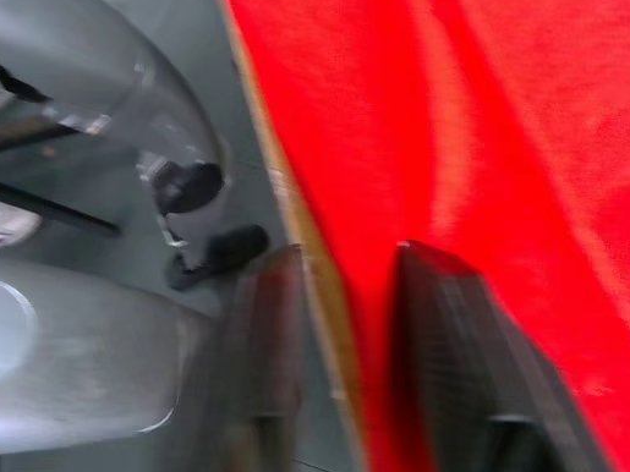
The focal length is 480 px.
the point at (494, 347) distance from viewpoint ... 66 millimeters
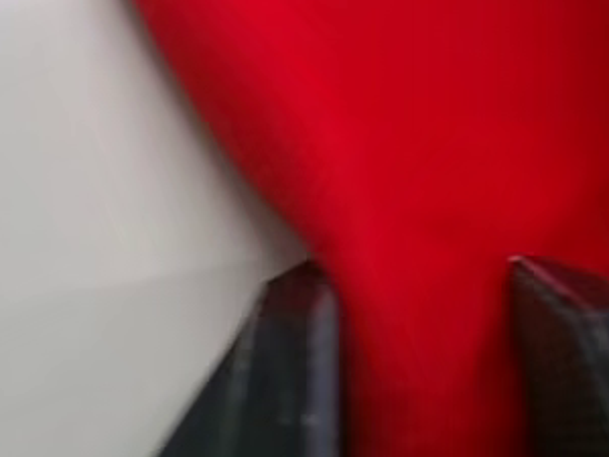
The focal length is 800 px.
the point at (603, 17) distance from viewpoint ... 118 millimeters
